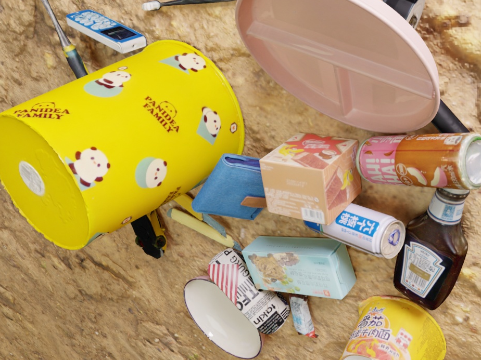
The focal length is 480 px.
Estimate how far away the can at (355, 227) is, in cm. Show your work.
Edges: (305, 221), (397, 254)
Actual size: about 12.7 cm
Size in pixels = sqrt((397 - 305)^2 + (254 - 221)^2) = 98 px
Depth = focal length * actual size / size in pixels = 480 * 12.7 / 98 = 62.2 cm
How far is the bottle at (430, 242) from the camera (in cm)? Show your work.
Edges: (458, 189), (423, 307)
Actual size: about 15.1 cm
Size in pixels = sqrt((458 - 423)^2 + (307 - 189)^2) = 123 px
Depth = focal length * actual size / size in pixels = 480 * 15.1 / 123 = 58.9 cm
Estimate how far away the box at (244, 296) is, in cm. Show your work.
Edges: (216, 254), (282, 325)
Actual size: about 16.8 cm
Size in pixels = sqrt((282 - 216)^2 + (325 - 254)^2) = 97 px
Depth = focal length * actual size / size in pixels = 480 * 16.8 / 97 = 83.1 cm
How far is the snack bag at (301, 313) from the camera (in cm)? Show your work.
Edges: (295, 294), (307, 336)
Actual size: about 7.4 cm
Size in pixels = sqrt((307 - 295)^2 + (336 - 294)^2) = 44 px
Depth = focal length * actual size / size in pixels = 480 * 7.4 / 44 = 80.7 cm
